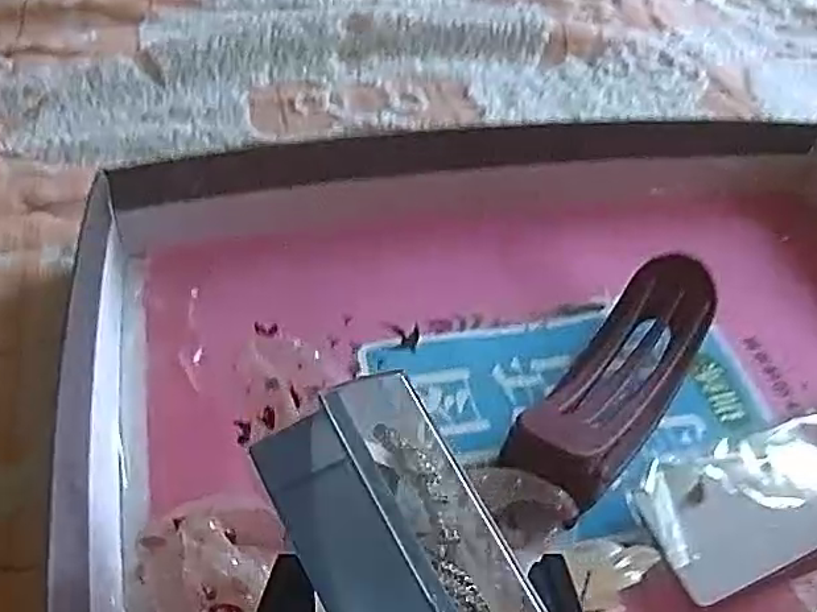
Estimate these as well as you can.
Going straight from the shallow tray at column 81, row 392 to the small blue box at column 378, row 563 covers 13.5 cm.
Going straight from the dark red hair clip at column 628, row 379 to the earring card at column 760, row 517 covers 5.8 cm.
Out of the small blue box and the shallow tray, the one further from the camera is the shallow tray.
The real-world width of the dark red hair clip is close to 3.2 cm.
